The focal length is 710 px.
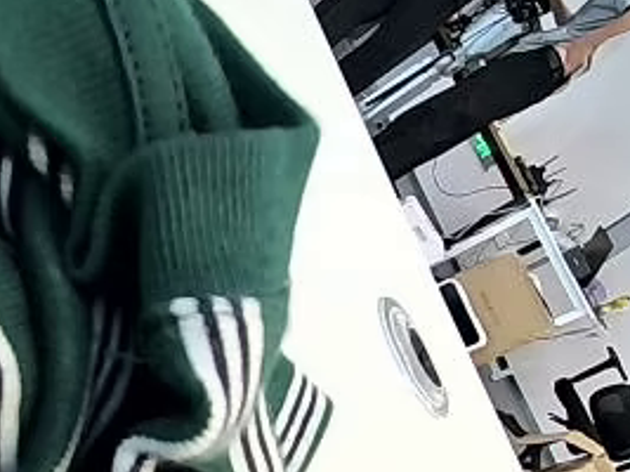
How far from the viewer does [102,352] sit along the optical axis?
0.284 ft

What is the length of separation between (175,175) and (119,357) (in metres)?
0.02

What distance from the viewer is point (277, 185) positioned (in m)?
0.10

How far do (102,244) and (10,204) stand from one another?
0.01 meters

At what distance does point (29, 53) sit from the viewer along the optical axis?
96 mm

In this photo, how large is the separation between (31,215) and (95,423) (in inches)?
1.14

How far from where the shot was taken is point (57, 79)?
0.10 m

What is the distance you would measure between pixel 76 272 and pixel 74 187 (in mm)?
12

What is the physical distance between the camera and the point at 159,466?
7.6cm

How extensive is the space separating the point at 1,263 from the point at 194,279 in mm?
25

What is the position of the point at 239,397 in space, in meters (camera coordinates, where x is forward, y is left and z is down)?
(0.083, 0.008, 0.019)

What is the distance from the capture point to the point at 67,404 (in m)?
0.08

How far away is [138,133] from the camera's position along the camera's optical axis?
9.8 cm

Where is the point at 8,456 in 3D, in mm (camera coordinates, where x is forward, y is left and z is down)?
(74, 34, 24)

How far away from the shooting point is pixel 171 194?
8.8 centimetres

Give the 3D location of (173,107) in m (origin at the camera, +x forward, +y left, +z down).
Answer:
(0.102, 0.019, -0.018)

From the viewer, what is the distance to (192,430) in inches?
3.11

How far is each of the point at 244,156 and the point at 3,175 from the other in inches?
1.26
